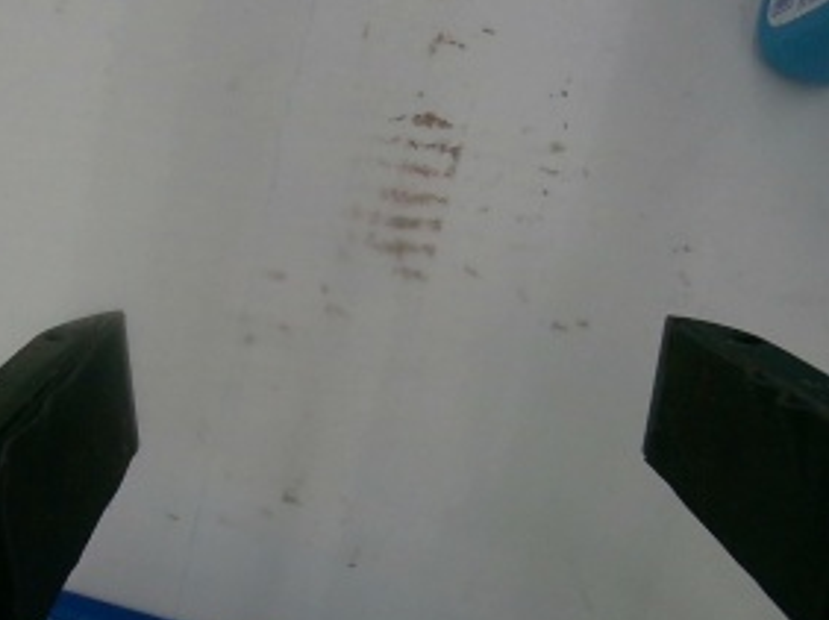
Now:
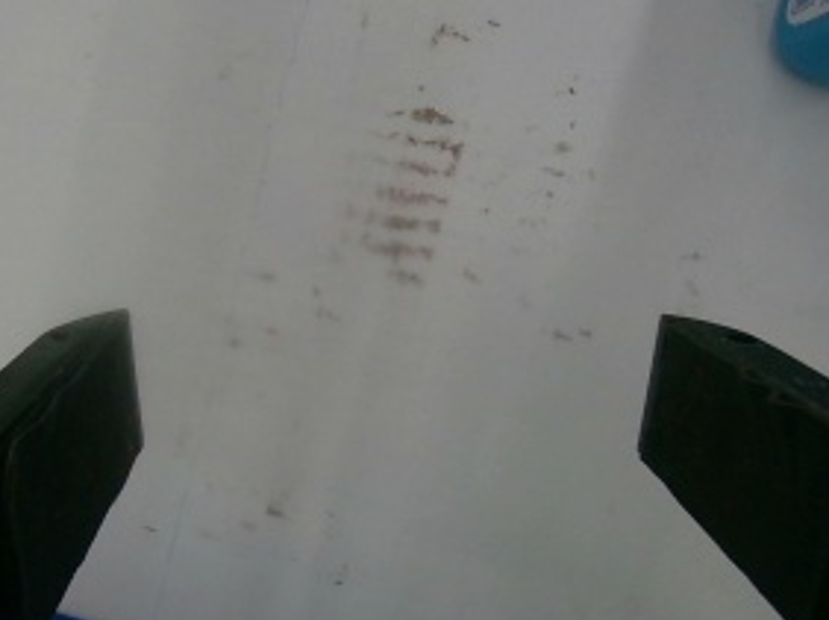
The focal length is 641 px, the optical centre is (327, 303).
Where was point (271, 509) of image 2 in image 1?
[287, 496]
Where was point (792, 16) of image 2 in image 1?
[772, 18]
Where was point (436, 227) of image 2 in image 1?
[438, 226]
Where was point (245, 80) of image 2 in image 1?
[254, 91]
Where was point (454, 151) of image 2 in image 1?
[453, 153]
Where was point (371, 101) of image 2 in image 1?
[374, 107]
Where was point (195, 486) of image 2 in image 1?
[214, 475]
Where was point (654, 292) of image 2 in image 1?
[647, 284]
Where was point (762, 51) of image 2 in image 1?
[747, 51]
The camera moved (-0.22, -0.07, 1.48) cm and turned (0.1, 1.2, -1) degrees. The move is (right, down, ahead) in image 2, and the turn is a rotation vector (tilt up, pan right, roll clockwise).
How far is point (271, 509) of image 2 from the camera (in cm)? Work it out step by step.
Same point in image 1: (287, 496)
Lens distortion: small
With the camera's turn undone = (287, 496) rotated by (-0.1, -1.2, 1) degrees = (270, 497)
Parallax in y = 497 - 509 = -12 px
Pixels from centre = 497 - 303 = 194 px
Depth = (focal length · move down - pixels from centre · move ahead) / parallax = (641 · (-0.07) - 194 · 1.48) / (-12) = (-44.87 - 287.12) / (-12) = -331.99 / (-12) = 27.7 cm
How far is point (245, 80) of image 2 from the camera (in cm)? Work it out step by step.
Same point in image 1: (254, 91)
Lens distortion: small
With the camera's turn undone = (254, 91) rotated by (-0.1, -1.2, 1) degrees = (244, 90)
Parallax in y = 90 - 80 = 10 px
Pixels from centre = 90 - 303 = -213 px
Depth = (focal length · move down - pixels from centre · move ahead) / parallax = (641 · (-0.07) - (-213) · 1.48) / 10 = (-44.87 - (-315.24)) / 10 = 270.37 / 10 = 27.0 cm
